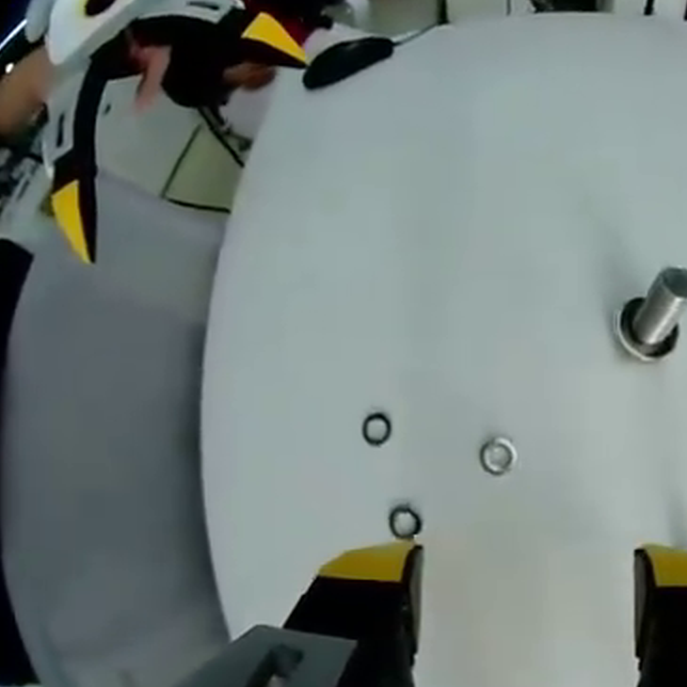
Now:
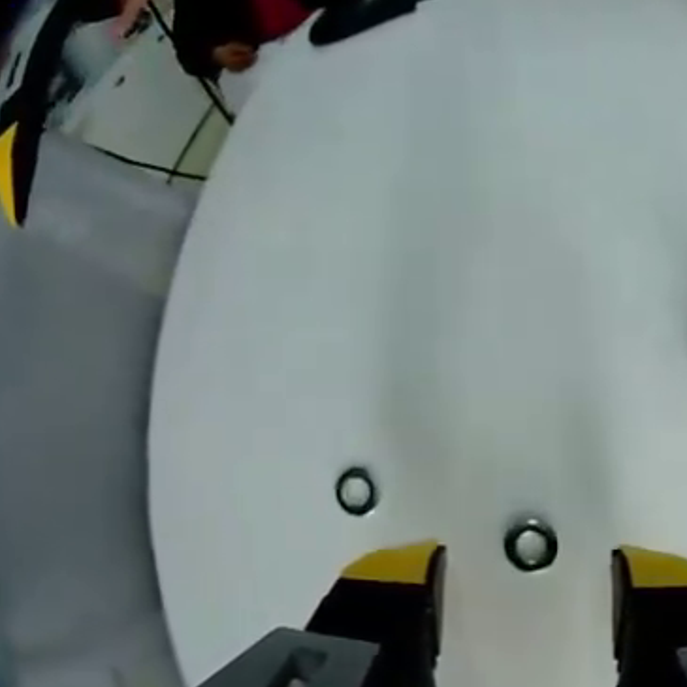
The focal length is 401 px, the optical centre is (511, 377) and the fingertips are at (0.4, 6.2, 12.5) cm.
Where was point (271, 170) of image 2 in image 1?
[287, 206]
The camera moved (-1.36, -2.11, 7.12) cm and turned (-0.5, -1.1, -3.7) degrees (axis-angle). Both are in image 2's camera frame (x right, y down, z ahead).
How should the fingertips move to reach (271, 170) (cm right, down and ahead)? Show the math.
In image 1: (287, 206)
Lens distortion: too large to triangulate
Depth by eye ≈ 19.7 cm
Right of the camera ≈ -15.3 cm
Down from the camera ≈ -13.2 cm
Offset = (right, down, depth) − fingertips = (-15.3, -13.2, 19.7) − (0.4, 6.2, 12.5) = (-15.7, -19.4, 7.2) cm
Between the fingers? no
